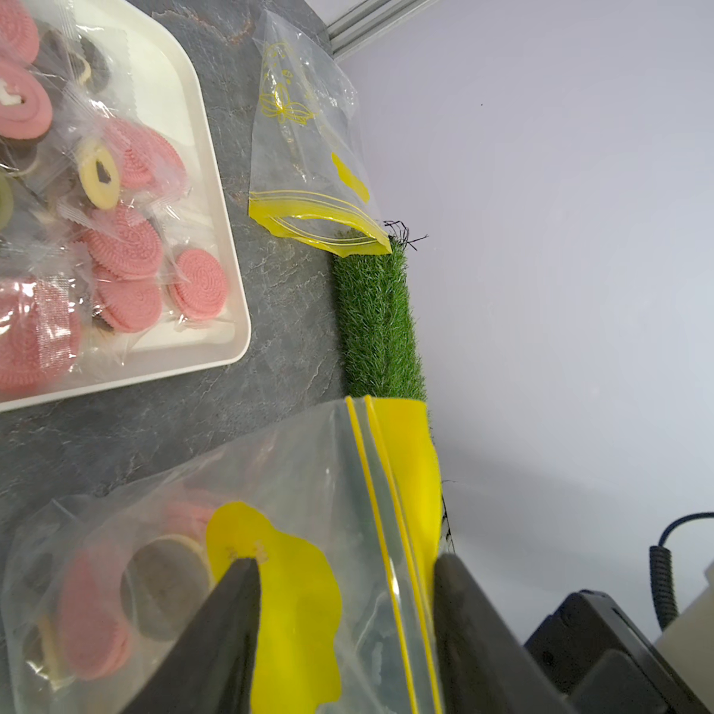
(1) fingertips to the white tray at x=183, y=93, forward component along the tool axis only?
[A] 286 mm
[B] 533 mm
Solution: [A]
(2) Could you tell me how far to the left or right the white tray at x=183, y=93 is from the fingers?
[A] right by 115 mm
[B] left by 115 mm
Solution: [B]
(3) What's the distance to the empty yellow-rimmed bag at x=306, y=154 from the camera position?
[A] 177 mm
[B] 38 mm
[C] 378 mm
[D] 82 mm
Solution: [C]
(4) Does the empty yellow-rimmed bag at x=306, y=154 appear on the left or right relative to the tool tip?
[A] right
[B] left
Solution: [B]
